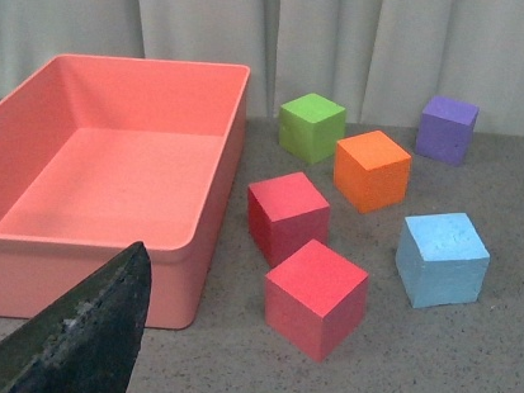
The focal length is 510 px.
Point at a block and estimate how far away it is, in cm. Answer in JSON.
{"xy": [316, 294], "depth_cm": 38.3}
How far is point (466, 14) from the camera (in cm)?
64.6
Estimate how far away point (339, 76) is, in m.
0.704
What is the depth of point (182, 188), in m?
0.578
